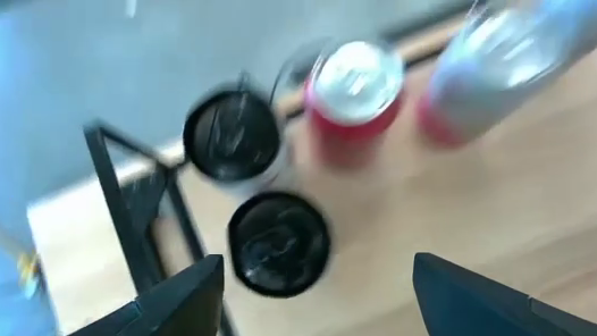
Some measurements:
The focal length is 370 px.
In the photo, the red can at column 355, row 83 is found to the right of the gripper.
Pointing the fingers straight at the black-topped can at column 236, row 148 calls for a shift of four centimetres left and two centimetres up.
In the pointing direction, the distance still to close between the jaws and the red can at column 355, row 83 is fourteen centimetres.
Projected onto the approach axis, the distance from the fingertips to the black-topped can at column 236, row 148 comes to nine centimetres.
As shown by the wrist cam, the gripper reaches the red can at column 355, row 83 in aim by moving up.
